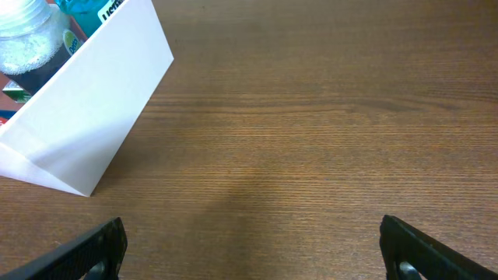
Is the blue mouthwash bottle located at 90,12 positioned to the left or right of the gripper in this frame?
left

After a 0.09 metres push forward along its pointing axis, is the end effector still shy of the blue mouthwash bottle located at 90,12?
Yes

